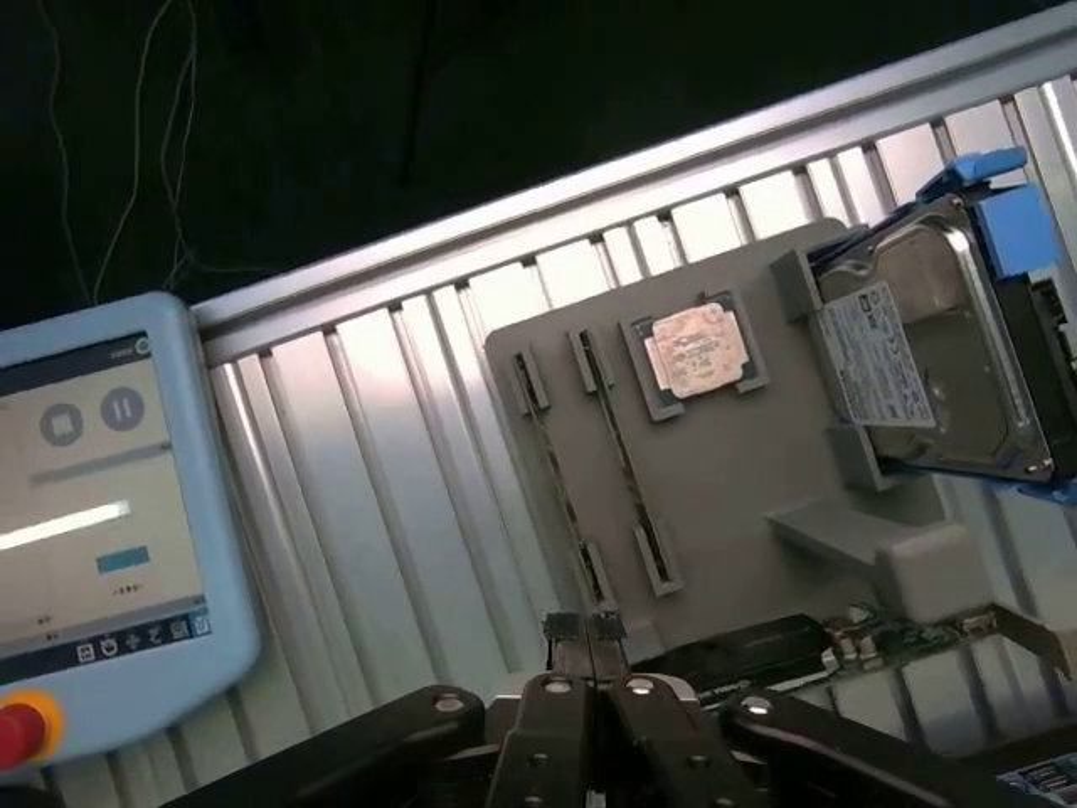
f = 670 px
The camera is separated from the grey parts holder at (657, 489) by 36.0 cm.
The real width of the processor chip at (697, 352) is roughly 4.9 cm.
